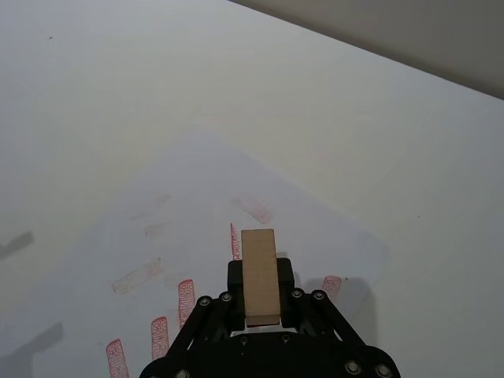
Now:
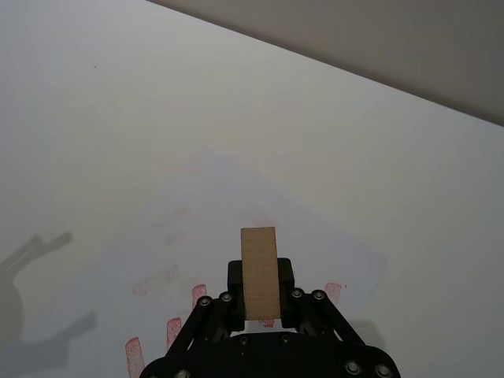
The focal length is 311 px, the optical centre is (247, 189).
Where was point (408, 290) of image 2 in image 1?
[411, 281]
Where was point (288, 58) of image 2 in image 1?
[279, 27]
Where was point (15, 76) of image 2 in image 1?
out of view
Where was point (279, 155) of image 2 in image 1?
[270, 136]
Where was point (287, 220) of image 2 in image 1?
[280, 208]
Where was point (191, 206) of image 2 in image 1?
[175, 194]
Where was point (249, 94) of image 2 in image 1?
[236, 67]
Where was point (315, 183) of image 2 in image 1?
[310, 166]
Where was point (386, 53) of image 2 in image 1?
[388, 21]
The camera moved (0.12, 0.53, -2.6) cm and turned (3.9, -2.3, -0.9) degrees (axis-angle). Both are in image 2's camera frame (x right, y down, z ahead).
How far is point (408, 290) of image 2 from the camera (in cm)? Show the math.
Match in image 1: (411, 281)
Lens distortion: small
Without the rotation = (411, 281) rotated by (-3.9, 2.3, 0.9) degrees = (430, 310)
Parallax in x = 430 - 408 = 22 px
Pixels from centre = 430 - 247 = 183 px
Depth = (focal length * move right - pixels from centre * move ahead) / parallax = (311 * 0.12 - 183 * (-2.6)) / 22 = (37.32 - (-475.8)) / 22 = 513.12 / 22 = 23.3 cm
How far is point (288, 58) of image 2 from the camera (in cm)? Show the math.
Match in image 1: (279, 27)
Lens distortion: small
Without the rotation = (279, 27) rotated by (-3.9, 2.3, 0.9) degrees = (293, 53)
Parallax in x = 293 - 288 = 5 px, too small to triangulate
Depth ~ 36.6 cm
